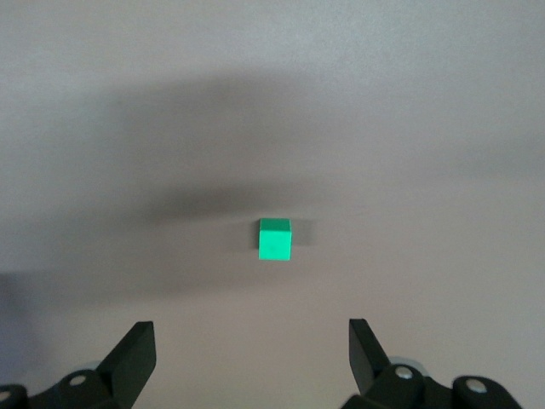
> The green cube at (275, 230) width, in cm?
About 3.6 cm
